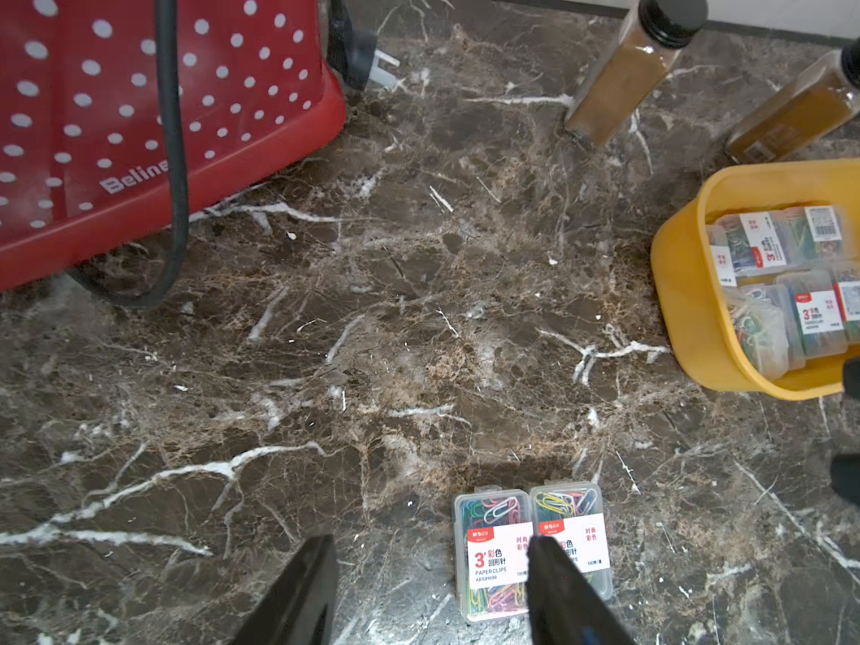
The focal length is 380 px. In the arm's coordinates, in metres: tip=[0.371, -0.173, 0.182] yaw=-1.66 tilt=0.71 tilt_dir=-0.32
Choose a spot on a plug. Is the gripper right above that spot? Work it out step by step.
Plug: pixel (377, 59)
Going straight down, the gripper lands at: (381, 474)
Gap right in the image ≈ -0.012 m
Gap up in the image ≈ 0.277 m
Image right, in the arm's axes = (cos(yaw), sin(yaw)) = (cos(-1.66), sin(-1.66)) = (-0.089, -0.996)
Image up, in the arm's axes = (-sin(yaw), cos(yaw)) = (0.996, -0.089)
Move = gap right · image right + gap up · image up = -0.012 · (-0.089, -0.996) + 0.277 · (0.996, -0.089) = (0.277, -0.013) m
New position = tip + move = (0.371, -0.173) + (0.277, -0.013) = (0.648, -0.186) m
Distance to move = √(0.277² + (-0.013)²) = 0.277 m
Lined up (within 0.02 m)? 0.277 ≥ 0.02, so no
